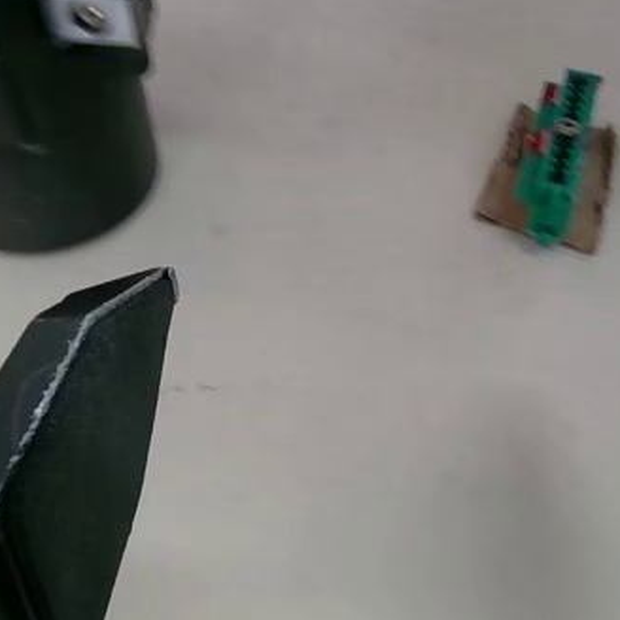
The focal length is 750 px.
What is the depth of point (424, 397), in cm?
13.7
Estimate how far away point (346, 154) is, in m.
0.179
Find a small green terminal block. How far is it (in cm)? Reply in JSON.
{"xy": [547, 182], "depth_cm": 15.7}
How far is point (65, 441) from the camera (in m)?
0.068
